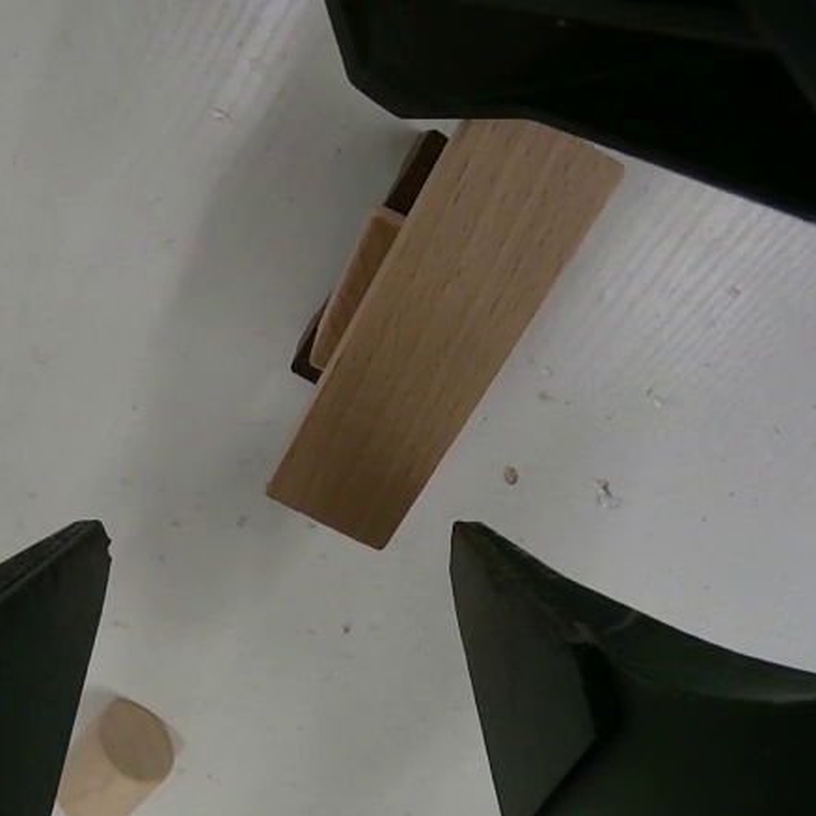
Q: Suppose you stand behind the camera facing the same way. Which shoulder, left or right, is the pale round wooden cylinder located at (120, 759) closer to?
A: left
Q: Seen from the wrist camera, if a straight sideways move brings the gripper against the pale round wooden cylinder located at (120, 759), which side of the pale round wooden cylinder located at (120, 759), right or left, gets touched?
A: right
